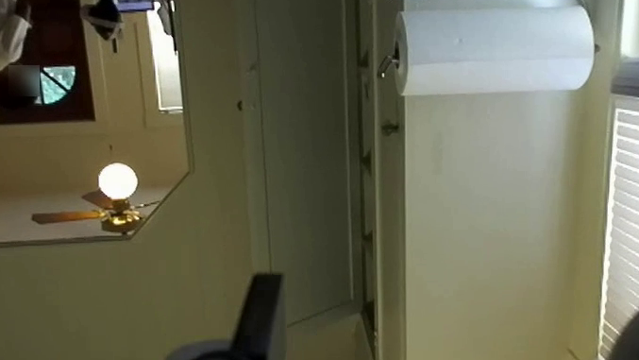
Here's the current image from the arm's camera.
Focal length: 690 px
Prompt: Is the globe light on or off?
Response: It's on.

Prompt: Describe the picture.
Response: A sideways indoor view shows a white roll mounted on a pale surface, a tall door-like panel, a bright globe light with fan blades, and window blinds at the right edge.

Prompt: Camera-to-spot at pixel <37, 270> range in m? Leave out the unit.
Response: 2.23

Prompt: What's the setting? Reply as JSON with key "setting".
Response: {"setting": "indoor room in a home"}

